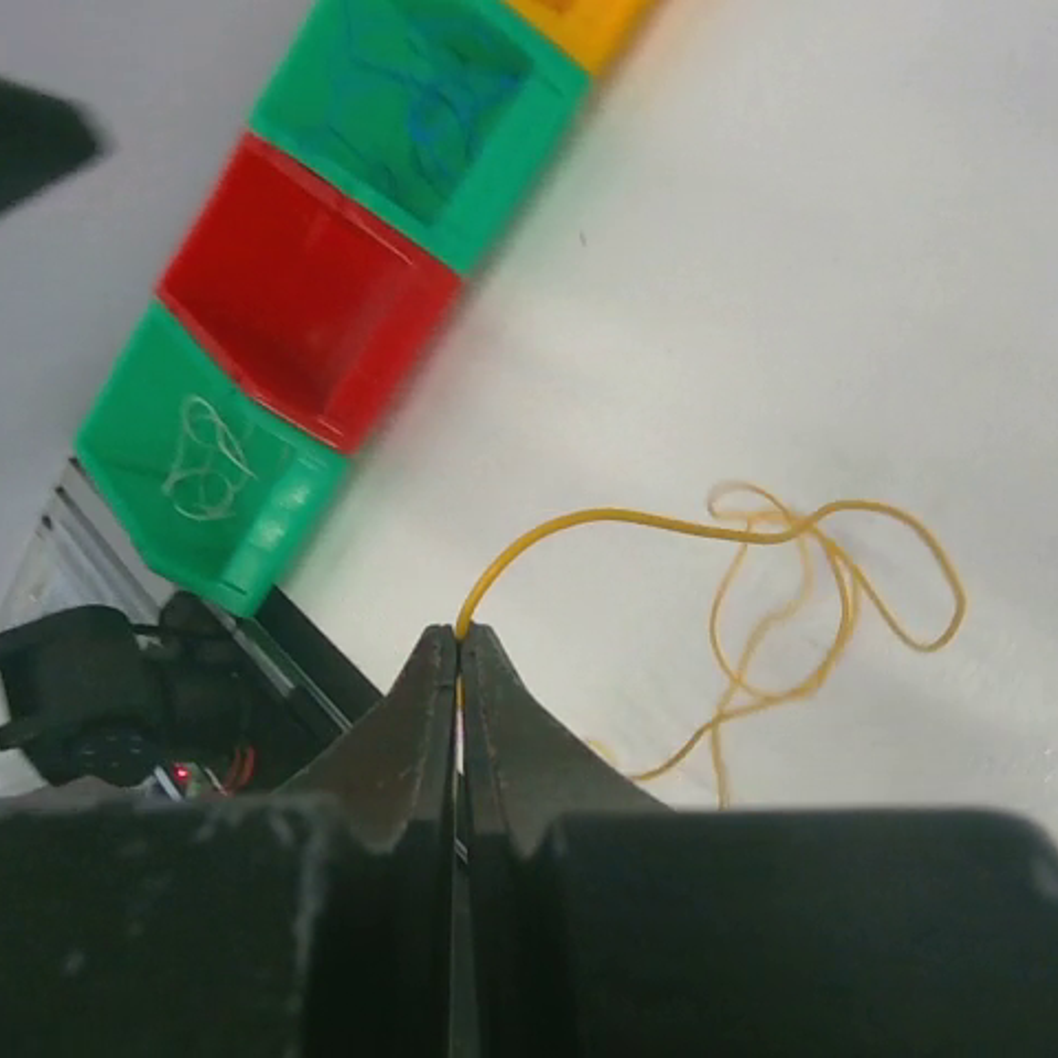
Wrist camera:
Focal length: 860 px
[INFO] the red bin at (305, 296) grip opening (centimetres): 12
